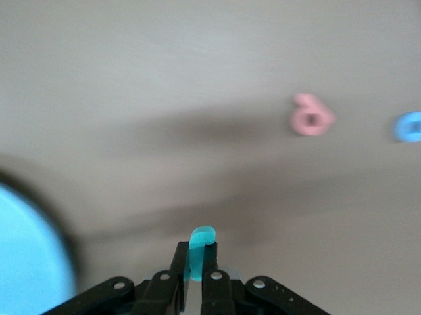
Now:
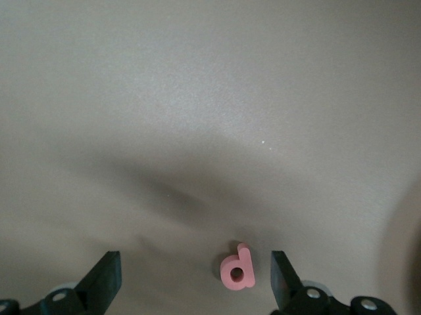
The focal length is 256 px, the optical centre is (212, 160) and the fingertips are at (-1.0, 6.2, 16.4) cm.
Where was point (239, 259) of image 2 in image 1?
[307, 105]
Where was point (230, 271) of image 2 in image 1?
[306, 120]
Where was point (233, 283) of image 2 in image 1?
[313, 128]
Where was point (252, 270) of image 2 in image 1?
[325, 109]
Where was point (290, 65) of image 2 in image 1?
out of view
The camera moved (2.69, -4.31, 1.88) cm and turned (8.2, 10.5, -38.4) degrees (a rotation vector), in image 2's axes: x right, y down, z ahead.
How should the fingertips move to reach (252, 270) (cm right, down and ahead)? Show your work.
Same point in image 1: (325, 109)
Lens distortion: small
With the camera's turn undone = (325, 109) rotated by (-8.2, -10.5, 38.4) degrees = (271, 207)
Parallax in y = 207 - 270 = -63 px
Pixels from centre = 207 - 160 = 47 px
Depth = (focal length · move down - pixels from centre · move ahead) / parallax = (256 · (-4.31) - 47 · 1.88) / (-63) = (-1103.36 - 88.36) / (-63) = -1191.72 / (-63) = 18.9 cm
Right of the camera = (x - centre x) · depth / focal length = (252 - 212) · 18.9 / 256 = 3.0 cm
Down from the camera = (y - centre y) · depth / focal length = (270 - 160) · 18.9 / 256 = 8.1 cm
From the fingertips = (right, down, depth) - fingertips = (3.0, 8.1, 18.9) - (-1.0, 6.2, 16.4) = (4.0, 1.9, 2.5) cm
Between the fingers? no
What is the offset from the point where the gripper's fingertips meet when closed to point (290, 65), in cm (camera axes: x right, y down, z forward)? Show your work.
Same point in image 1: out of view, so can't triangulate
Estimated depth ≈ 18.1 cm
Right of the camera = (x - centre x) · depth / focal length = (290 - 212) · 18.1 / 256 = 5.5 cm
Down from the camera = (y - centre y) · depth / focal length = (65 - 160) · 18.1 / 256 = -6.7 cm
From the fingertips = (right, down, depth) - fingertips = (5.5, -6.7, 18.1) - (-1.0, 6.2, 16.4) = (6.5, -12.9, 1.7) cm
Between the fingers? no
